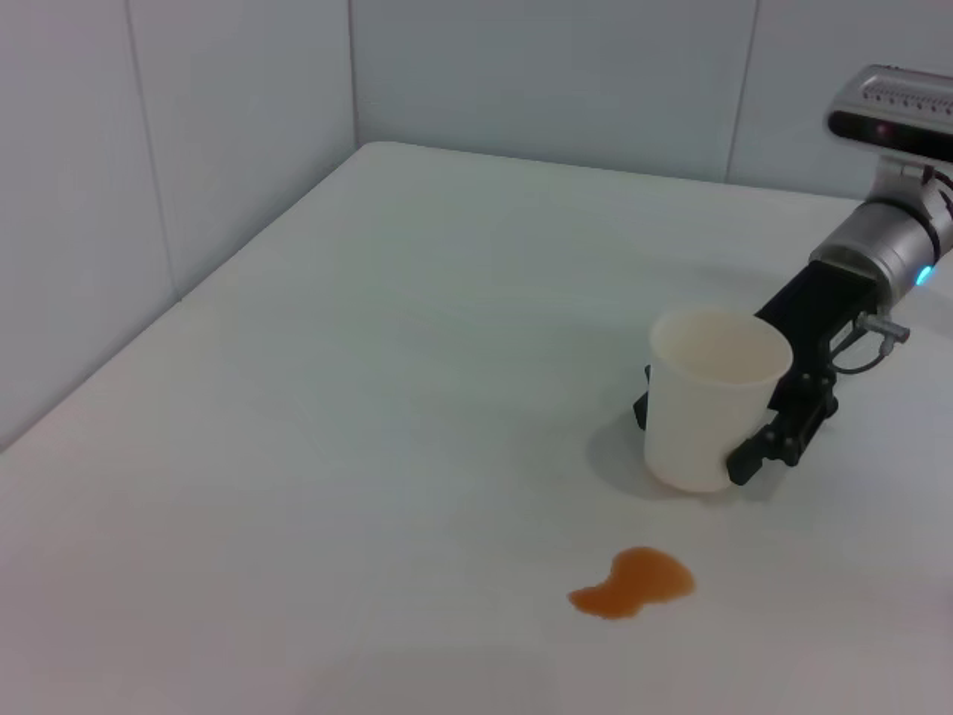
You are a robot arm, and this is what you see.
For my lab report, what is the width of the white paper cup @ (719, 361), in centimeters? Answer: About 5.8 cm.
